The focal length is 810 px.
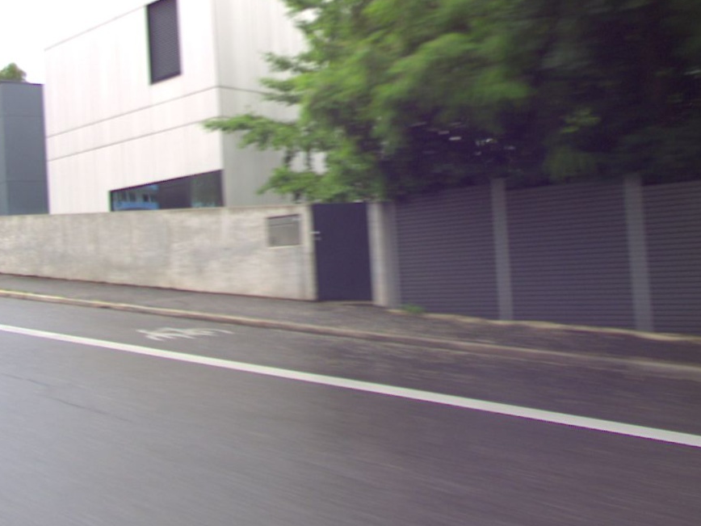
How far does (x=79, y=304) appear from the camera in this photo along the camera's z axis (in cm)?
1397

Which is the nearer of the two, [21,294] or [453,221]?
[453,221]

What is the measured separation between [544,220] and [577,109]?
1378 mm

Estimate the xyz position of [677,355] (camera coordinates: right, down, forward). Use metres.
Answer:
(3.27, 0.90, 8.09)

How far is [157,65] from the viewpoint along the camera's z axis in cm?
1788

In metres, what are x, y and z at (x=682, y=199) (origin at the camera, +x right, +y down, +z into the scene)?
(3.67, -0.68, 8.87)

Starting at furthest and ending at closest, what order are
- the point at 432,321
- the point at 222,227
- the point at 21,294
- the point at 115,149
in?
the point at 115,149
the point at 21,294
the point at 222,227
the point at 432,321

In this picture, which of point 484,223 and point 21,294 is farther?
point 21,294

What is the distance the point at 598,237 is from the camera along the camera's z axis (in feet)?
31.4

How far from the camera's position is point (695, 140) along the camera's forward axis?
353 inches

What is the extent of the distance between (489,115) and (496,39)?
2109 millimetres

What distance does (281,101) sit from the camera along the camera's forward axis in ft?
54.8

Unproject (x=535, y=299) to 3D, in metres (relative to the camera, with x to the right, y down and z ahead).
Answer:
(2.32, 0.43, 10.11)

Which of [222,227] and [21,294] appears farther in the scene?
[21,294]

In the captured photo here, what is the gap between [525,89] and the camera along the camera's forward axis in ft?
27.8

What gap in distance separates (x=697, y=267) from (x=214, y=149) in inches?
409

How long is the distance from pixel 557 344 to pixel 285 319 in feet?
13.3

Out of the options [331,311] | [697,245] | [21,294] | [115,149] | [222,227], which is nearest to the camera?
[697,245]

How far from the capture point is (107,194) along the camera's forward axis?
63.1 ft

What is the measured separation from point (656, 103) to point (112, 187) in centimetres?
1347

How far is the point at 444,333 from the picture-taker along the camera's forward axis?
9.39 meters

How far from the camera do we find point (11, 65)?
27435mm

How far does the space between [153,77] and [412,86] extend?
415 inches
